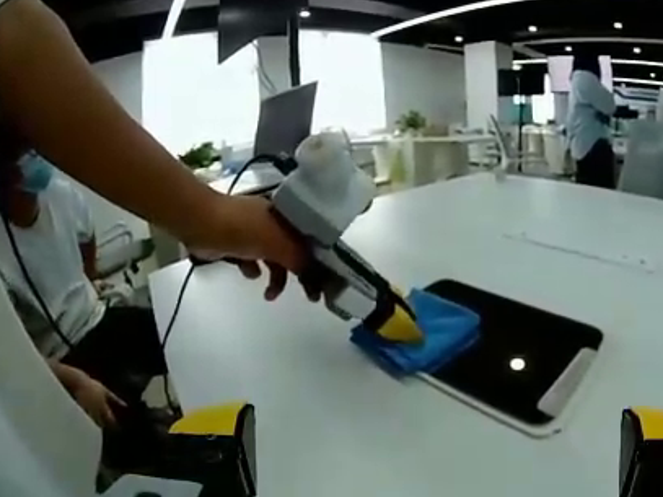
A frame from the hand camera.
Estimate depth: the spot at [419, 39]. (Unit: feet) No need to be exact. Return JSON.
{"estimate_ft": 17}
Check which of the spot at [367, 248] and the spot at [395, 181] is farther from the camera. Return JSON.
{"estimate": "spot at [395, 181]"}
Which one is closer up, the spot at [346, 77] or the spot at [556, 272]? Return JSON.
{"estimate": "spot at [556, 272]"}
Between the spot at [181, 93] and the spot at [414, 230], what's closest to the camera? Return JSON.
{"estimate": "spot at [414, 230]"}
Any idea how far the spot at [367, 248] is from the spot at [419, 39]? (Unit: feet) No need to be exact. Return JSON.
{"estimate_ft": 20}
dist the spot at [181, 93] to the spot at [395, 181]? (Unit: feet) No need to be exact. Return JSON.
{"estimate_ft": 10}
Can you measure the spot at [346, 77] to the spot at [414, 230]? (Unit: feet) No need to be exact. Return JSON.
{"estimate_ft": 16}
